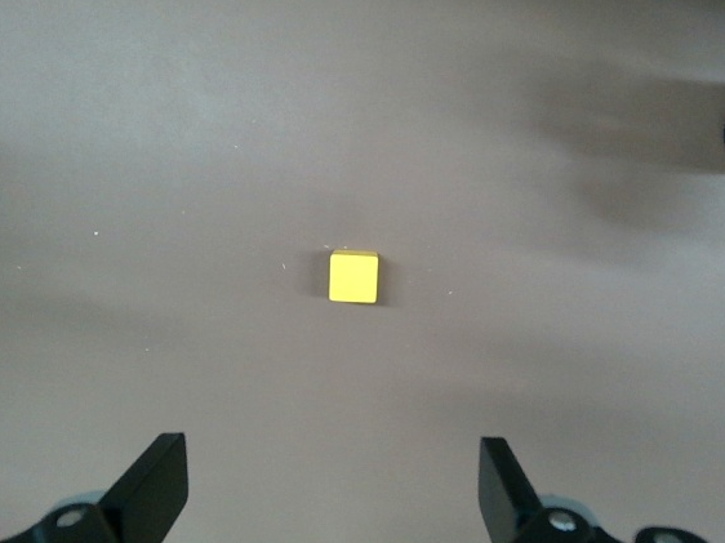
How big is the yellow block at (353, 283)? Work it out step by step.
Real span ≈ 5.4 cm
Edges: (352, 302), (355, 251)
Apparent span = √((355 - 352)² + (302 - 251)²) = 51 px
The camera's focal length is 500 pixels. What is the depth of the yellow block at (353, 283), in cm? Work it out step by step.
Distance from the camera = focal length · real span / apparent span = 500 · 5.4 / 51 = 52.9 cm
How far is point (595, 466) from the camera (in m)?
0.605
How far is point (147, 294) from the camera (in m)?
0.582
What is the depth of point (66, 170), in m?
0.563
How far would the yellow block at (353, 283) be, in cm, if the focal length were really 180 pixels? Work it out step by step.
Distance from the camera = focal length · real span / apparent span = 180 · 5.4 / 51 = 19.1 cm
